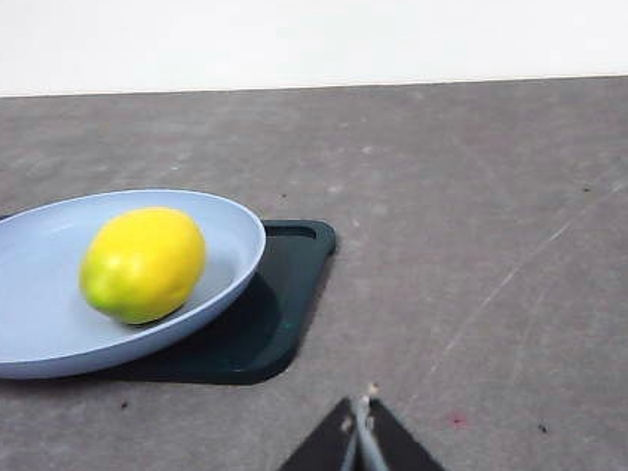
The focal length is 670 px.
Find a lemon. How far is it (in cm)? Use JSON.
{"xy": [144, 259], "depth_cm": 34.0}
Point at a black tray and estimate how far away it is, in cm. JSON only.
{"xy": [250, 343], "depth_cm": 35.2}
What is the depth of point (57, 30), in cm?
77.4
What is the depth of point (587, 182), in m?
0.507
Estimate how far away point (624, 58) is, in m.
0.717
